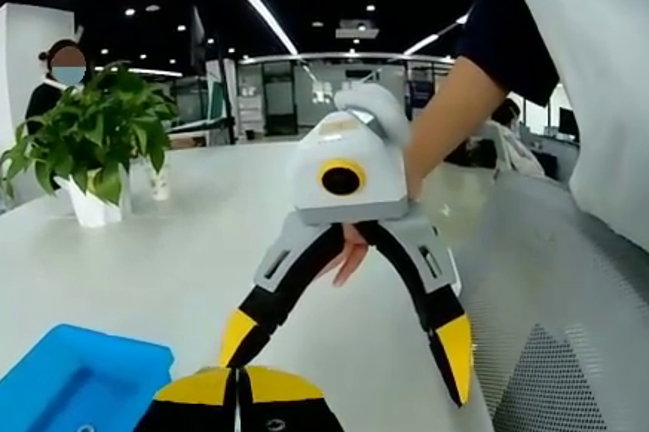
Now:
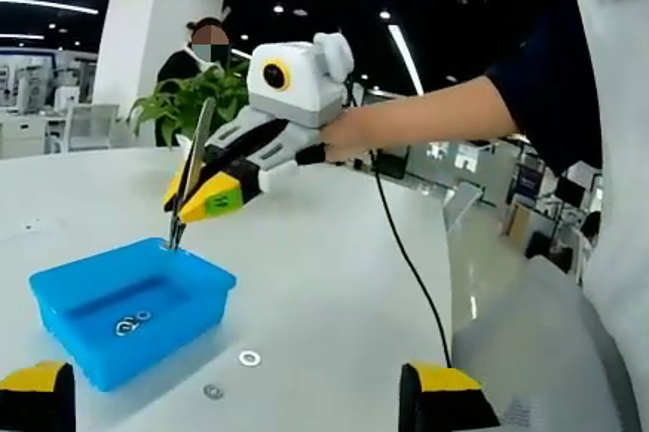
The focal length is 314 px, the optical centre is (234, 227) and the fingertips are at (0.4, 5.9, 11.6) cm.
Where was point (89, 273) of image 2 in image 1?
[8, 402]
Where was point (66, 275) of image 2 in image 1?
out of view
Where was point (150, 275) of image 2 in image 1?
[73, 372]
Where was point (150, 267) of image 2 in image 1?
[70, 363]
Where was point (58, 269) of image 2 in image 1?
out of view
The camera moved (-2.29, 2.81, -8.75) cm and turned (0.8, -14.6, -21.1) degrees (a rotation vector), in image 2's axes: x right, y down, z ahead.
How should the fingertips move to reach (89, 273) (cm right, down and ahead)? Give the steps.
In image 1: (8, 402)
Lens distortion: too large to triangulate
Depth by eye ≈ 29.1 cm
Right of the camera ≈ -14.6 cm
Down from the camera ≈ 4.7 cm
From the fingertips = (right, down, depth) − fingertips = (-14.6, 4.7, 29.1) − (0.4, 5.9, 11.6) = (-15.0, -1.2, 17.5) cm
Between the fingers? no
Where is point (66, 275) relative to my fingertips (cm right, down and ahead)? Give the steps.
In image 1: out of view, so can't triangulate
Depth by eye ≈ 26.8 cm
Right of the camera ≈ -16.2 cm
Down from the camera ≈ 4.6 cm
From the fingertips = (right, down, depth) − fingertips = (-16.2, 4.6, 26.8) − (0.4, 5.9, 11.6) = (-16.6, -1.3, 15.2) cm
Between the fingers? no
